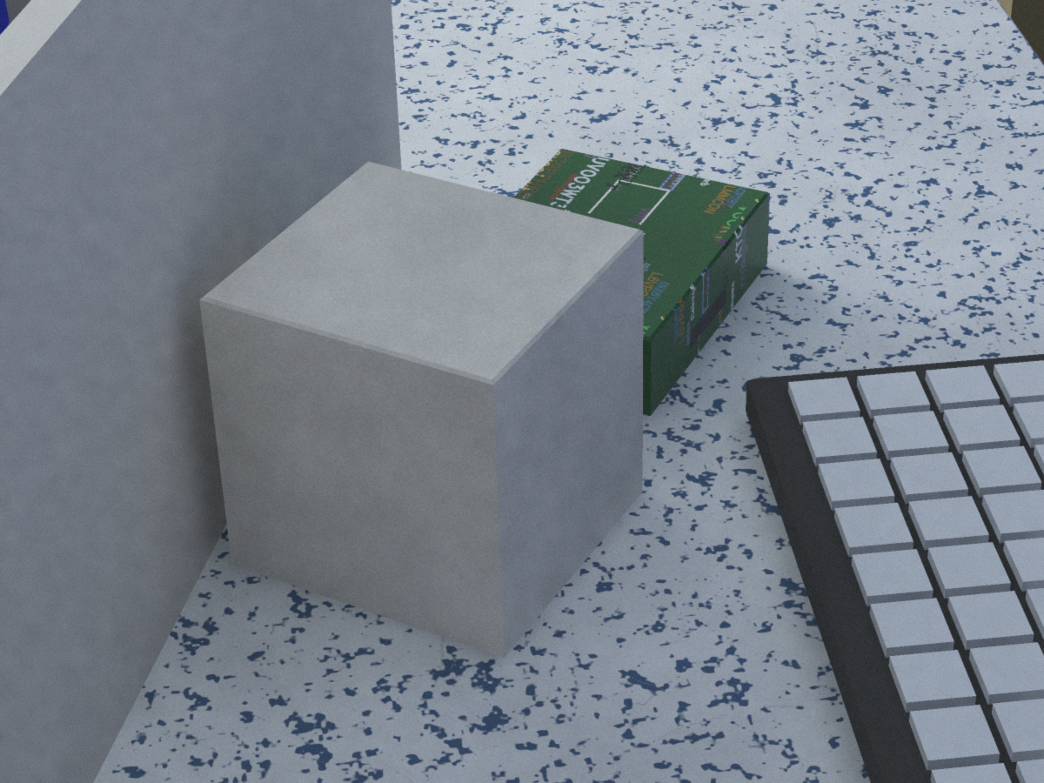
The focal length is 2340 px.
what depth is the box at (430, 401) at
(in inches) about 21.1 inches
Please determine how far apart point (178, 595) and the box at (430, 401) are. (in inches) about 3.7 inches
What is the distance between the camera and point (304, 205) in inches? about 25.9 inches
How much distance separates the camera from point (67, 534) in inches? about 20.0 inches
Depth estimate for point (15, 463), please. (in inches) about 18.7 inches
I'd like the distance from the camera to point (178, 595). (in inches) about 23.0 inches
